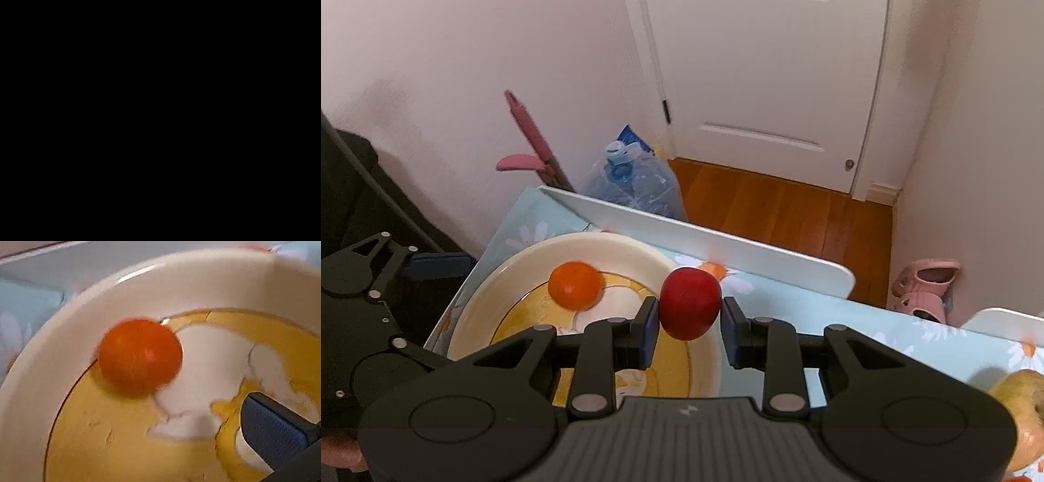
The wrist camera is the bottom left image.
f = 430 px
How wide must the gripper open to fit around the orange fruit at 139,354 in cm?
My estimate is 4 cm.
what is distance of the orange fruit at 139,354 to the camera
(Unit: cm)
About 19 cm from the camera.
